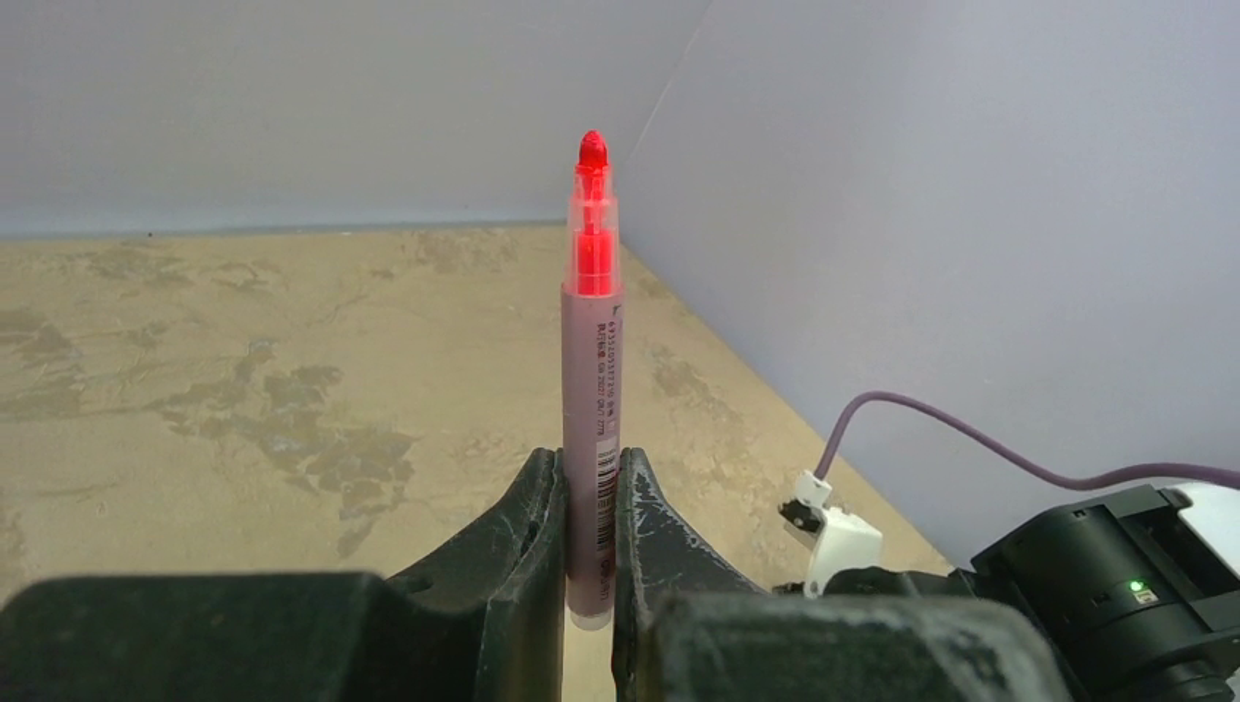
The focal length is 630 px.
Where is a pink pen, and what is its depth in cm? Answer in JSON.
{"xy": [591, 293], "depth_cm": 10.5}
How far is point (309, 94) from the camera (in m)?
0.56
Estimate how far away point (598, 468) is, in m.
0.12
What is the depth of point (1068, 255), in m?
0.64
